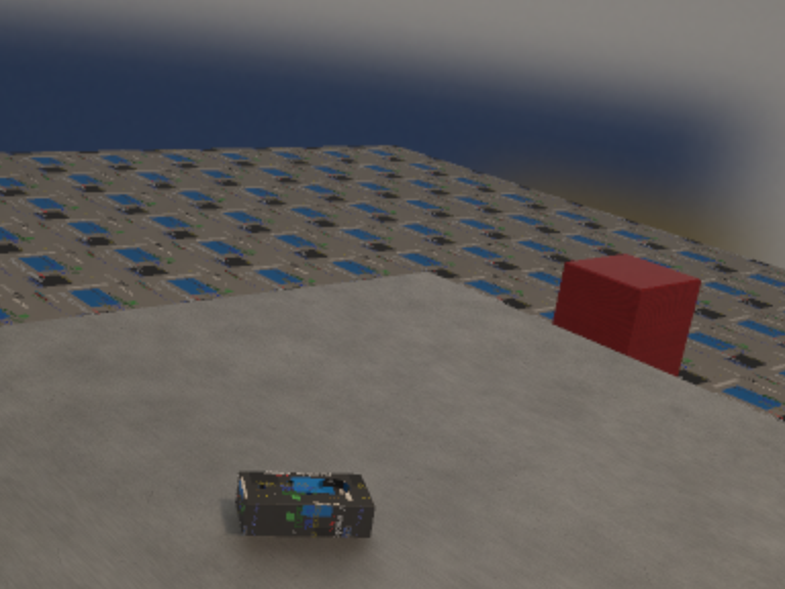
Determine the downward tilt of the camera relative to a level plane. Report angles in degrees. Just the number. 17
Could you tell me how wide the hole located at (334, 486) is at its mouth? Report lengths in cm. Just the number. 2
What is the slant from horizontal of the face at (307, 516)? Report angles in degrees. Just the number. 89
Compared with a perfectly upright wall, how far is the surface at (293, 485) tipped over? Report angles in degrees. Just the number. 90
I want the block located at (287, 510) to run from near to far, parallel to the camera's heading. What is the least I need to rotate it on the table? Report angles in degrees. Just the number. 73
